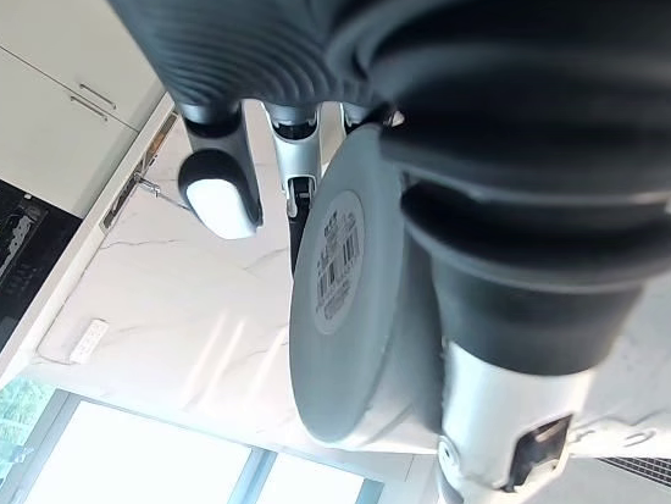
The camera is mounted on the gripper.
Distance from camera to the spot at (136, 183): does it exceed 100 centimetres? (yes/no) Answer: Yes
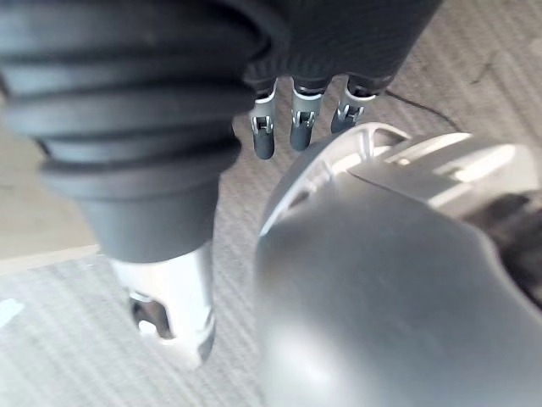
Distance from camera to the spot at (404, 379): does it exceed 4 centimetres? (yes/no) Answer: Yes
